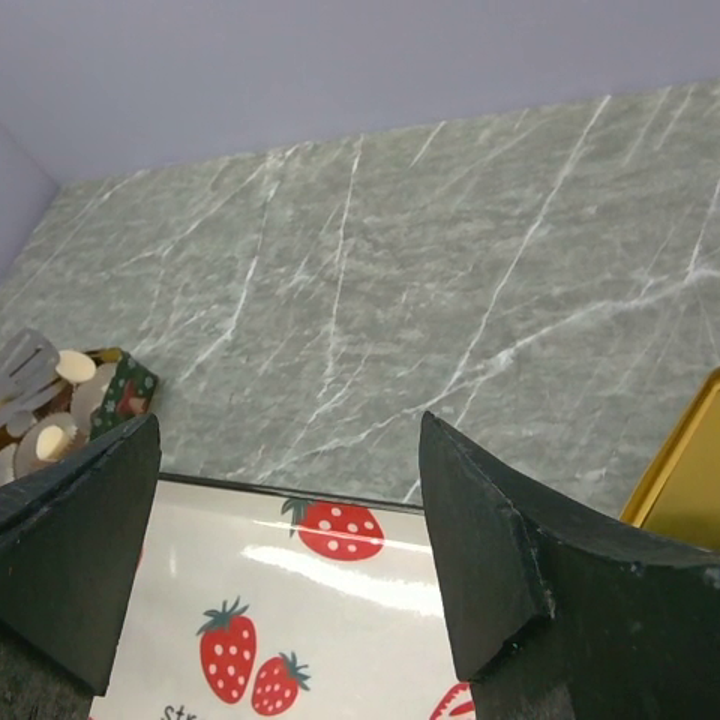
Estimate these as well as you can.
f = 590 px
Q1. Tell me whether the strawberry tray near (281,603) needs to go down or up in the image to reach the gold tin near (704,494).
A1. up

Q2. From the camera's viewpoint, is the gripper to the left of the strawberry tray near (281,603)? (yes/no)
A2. no

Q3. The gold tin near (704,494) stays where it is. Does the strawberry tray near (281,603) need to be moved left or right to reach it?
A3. right

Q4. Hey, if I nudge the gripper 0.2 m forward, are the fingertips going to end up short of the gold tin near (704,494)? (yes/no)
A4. no

